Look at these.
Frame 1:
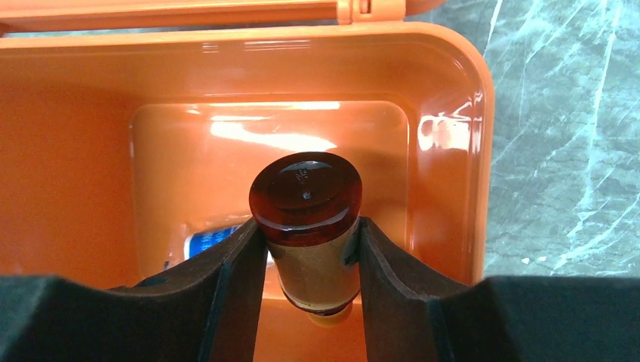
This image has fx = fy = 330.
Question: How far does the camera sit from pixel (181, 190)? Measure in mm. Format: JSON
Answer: {"value_mm": 241}

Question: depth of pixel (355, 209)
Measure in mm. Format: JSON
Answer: {"value_mm": 122}

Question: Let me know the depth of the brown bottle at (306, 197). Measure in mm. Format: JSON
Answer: {"value_mm": 125}

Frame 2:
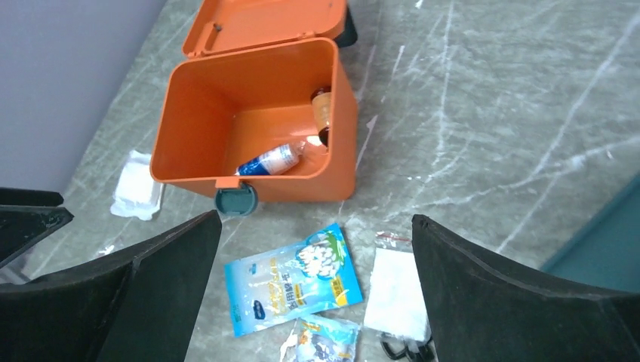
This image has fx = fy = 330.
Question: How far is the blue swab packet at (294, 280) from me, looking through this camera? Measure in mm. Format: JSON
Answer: {"value_mm": 396}

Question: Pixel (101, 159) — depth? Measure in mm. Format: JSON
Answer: {"value_mm": 584}

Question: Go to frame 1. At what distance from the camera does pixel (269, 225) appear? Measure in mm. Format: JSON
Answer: {"value_mm": 118}

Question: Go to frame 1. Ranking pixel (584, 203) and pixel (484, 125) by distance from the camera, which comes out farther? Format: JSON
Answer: {"value": "pixel (584, 203)"}

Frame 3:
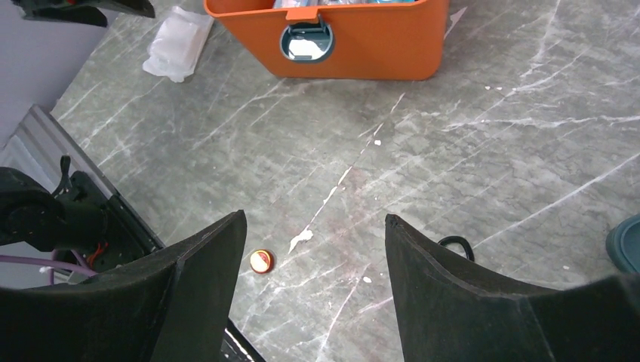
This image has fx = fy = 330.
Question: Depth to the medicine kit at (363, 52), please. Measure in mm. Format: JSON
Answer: {"value_mm": 311}

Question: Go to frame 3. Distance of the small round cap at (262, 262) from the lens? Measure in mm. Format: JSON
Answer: {"value_mm": 361}

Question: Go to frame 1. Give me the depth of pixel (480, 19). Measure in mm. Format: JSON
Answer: {"value_mm": 205}

